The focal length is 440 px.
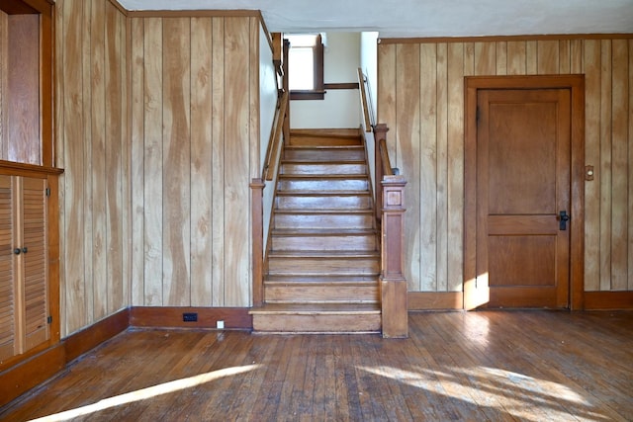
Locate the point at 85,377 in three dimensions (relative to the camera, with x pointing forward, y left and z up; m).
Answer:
(2.55, 1.35, -0.97)

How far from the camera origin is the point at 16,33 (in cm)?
248

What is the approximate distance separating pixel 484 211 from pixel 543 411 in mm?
2303

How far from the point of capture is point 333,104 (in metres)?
6.47

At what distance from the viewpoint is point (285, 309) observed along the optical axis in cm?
340

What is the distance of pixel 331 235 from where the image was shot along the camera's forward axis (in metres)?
4.08

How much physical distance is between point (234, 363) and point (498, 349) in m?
1.80

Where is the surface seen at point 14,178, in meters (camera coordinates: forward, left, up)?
(2.28, 1.58, 0.17)

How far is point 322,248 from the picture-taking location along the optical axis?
4098 millimetres

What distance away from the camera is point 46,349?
8.28 feet

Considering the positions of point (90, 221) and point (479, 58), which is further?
point (479, 58)

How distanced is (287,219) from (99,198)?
177 cm

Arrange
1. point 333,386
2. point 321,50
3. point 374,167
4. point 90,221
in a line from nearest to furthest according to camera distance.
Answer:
1. point 333,386
2. point 90,221
3. point 374,167
4. point 321,50

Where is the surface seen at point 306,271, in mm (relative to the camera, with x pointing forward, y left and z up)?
(3840, 91, -530)

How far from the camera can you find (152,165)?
3.59m

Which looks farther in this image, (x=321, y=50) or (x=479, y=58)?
(x=321, y=50)

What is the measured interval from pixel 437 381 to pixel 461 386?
0.13m

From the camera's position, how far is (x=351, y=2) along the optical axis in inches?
133

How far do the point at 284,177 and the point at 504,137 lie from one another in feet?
7.41

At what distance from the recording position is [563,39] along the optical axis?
161 inches

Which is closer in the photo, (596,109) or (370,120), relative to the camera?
(596,109)

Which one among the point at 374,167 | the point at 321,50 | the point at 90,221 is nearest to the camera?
the point at 90,221

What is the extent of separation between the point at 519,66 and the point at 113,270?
3999mm
